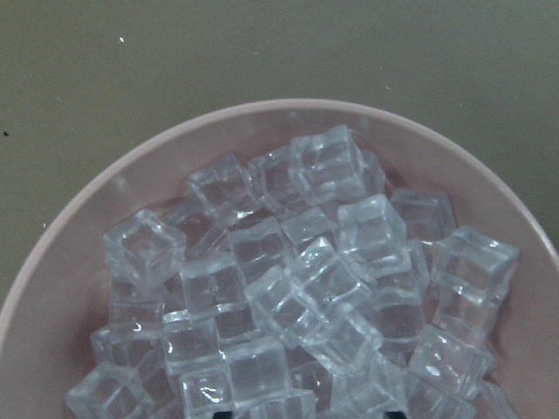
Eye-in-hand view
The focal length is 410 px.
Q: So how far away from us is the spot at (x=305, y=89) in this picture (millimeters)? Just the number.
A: 242
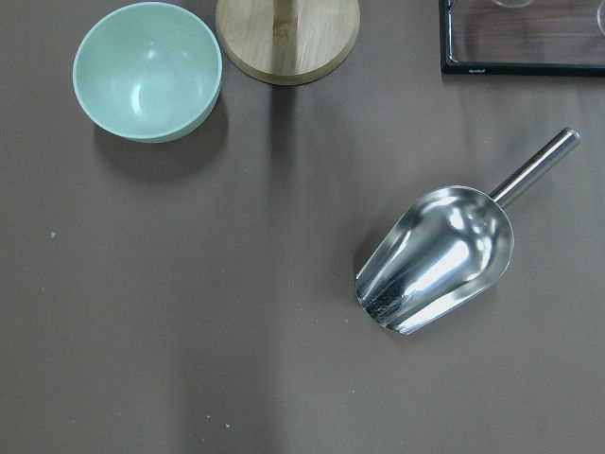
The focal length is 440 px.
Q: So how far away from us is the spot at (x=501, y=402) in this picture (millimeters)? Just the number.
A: 400
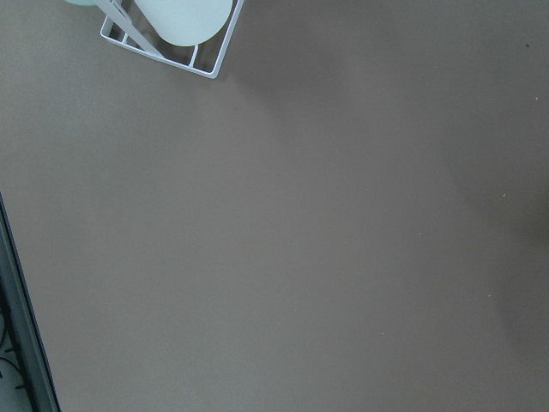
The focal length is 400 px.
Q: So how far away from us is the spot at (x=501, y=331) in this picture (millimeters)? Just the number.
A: 395
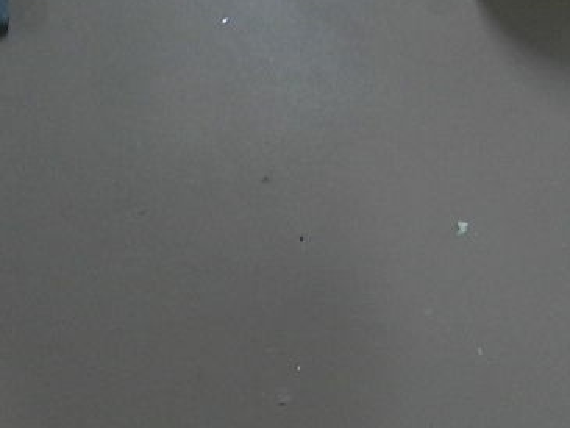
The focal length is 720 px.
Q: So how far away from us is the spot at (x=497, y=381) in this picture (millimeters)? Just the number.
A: 299
